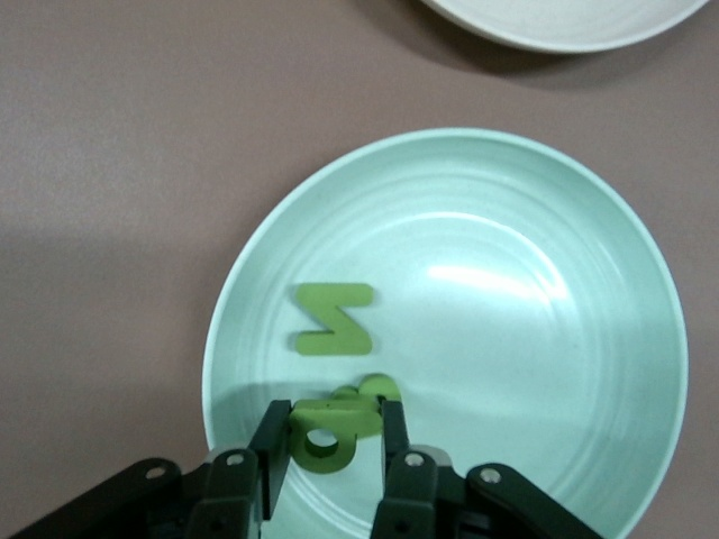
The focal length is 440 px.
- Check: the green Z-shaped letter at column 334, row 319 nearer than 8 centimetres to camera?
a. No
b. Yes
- a
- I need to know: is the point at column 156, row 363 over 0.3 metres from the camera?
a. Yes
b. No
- b
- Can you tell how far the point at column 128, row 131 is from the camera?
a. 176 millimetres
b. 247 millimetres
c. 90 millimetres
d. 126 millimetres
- a
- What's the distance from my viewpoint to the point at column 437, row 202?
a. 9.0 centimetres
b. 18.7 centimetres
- b
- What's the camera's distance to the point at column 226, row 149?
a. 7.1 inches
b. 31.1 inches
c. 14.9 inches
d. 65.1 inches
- a
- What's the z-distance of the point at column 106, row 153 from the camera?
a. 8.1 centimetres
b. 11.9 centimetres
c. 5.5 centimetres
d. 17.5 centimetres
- d
